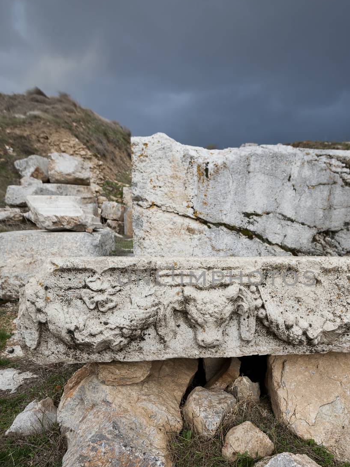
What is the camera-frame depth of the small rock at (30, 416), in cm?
192.0
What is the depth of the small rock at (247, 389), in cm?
197.4
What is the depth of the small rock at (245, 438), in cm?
163.7
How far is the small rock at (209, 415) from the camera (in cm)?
180.9
